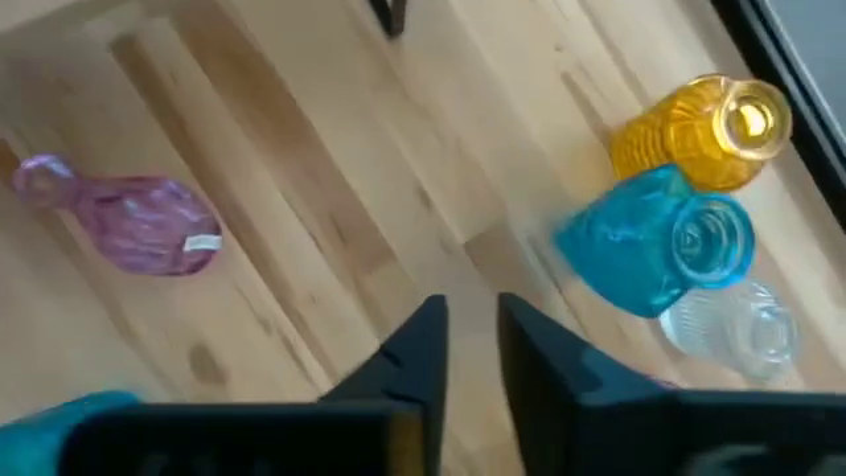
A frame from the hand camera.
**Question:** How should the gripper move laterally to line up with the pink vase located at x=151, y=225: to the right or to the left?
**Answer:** left

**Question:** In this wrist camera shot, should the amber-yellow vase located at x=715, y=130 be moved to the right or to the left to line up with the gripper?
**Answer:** left

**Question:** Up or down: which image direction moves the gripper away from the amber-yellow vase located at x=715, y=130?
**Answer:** down

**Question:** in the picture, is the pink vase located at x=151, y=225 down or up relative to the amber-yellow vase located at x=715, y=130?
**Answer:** down

